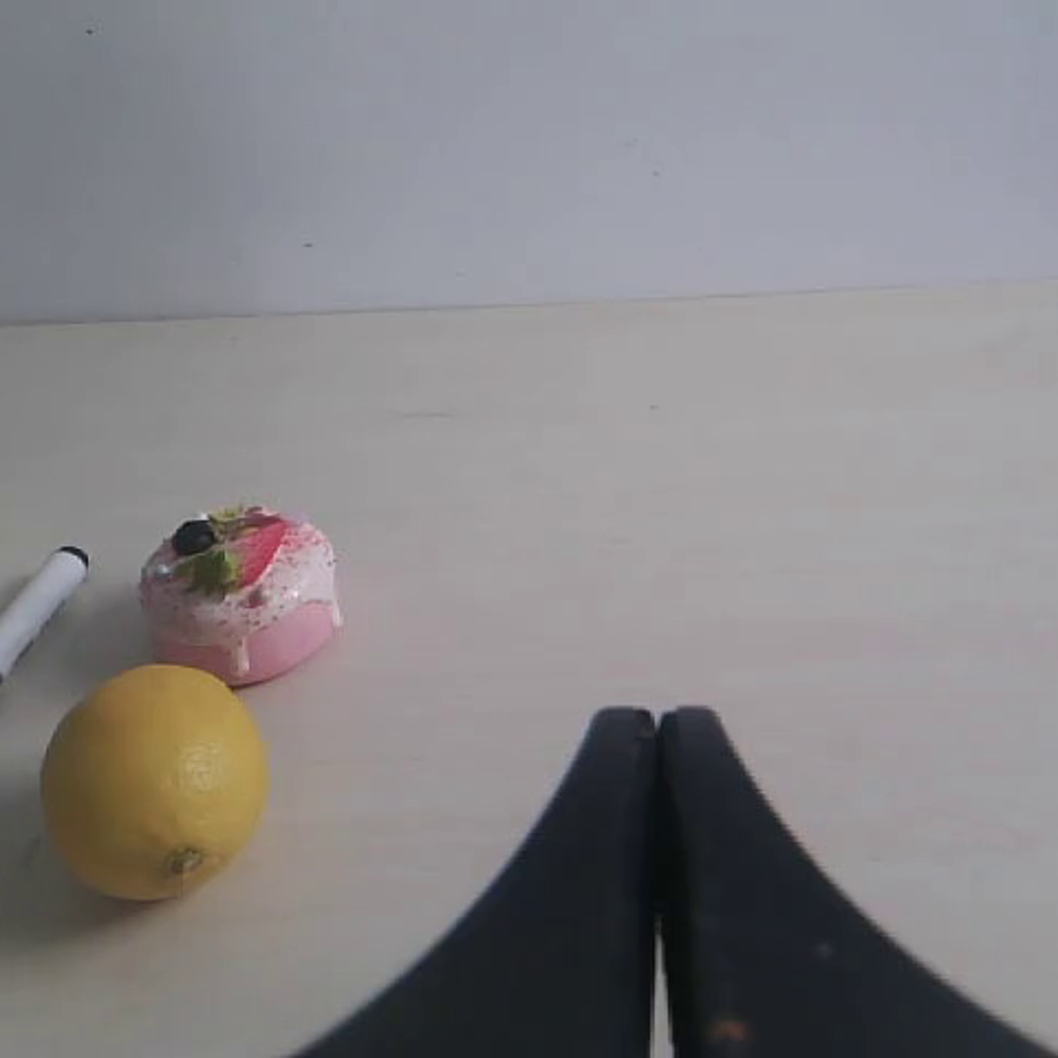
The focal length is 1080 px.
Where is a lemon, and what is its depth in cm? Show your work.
Pixel: (153, 781)
Edges: (88, 698), (221, 868)
Apparent span = sqrt((221 - 88)^2 + (868 - 698)^2) = 216 px
Actual span: about 5.8 cm
Depth = focal length * actual span / apparent span = 1080 * 5.8 / 216 = 29.0 cm
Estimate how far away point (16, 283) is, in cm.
65.2
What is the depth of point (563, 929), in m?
0.07
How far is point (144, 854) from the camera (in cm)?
27.9
